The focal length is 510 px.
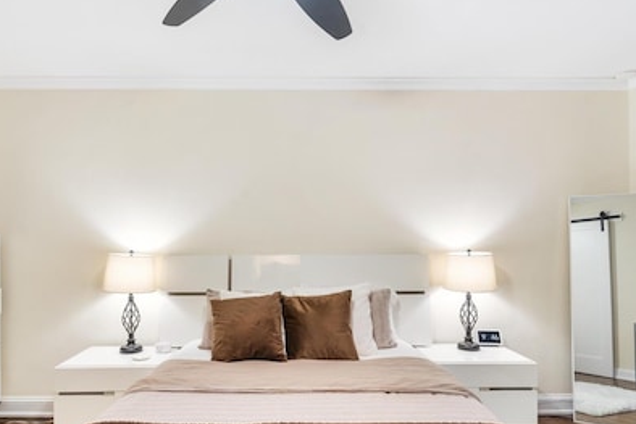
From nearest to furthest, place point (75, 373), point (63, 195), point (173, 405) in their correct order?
point (173, 405) < point (75, 373) < point (63, 195)

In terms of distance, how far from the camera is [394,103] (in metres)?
3.82

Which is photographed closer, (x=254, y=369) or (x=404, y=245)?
(x=254, y=369)

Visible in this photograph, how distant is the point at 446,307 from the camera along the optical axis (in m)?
3.74

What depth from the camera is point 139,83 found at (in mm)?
3704

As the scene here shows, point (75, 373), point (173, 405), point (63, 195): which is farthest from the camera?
point (63, 195)

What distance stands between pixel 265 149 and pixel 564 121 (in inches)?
86.7

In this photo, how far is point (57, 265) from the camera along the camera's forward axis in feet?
11.8

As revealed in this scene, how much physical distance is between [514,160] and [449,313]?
1224mm

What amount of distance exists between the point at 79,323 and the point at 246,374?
1.81 m

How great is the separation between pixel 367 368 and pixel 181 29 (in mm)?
2134

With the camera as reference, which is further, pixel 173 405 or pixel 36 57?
pixel 36 57

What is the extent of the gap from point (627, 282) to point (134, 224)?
3.47 m

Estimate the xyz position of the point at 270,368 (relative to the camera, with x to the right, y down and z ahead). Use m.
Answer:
(-0.25, 0.81, 2.53)

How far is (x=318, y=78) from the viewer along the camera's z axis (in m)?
3.74

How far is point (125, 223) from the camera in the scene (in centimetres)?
365

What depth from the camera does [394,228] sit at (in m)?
3.76

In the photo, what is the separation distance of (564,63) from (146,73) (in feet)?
9.36

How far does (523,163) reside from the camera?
3.82m

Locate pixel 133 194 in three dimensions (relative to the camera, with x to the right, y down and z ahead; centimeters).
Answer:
(-135, -12, 367)

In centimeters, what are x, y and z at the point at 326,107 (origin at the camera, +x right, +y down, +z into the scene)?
(6, -75, 379)

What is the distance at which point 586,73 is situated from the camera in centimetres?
372

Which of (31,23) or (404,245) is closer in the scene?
(31,23)
